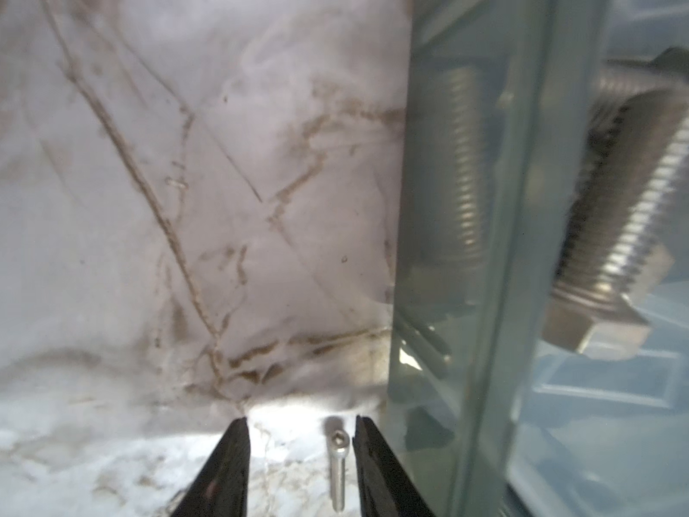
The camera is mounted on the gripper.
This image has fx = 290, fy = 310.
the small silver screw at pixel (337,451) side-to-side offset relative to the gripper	0.013 m to the right.
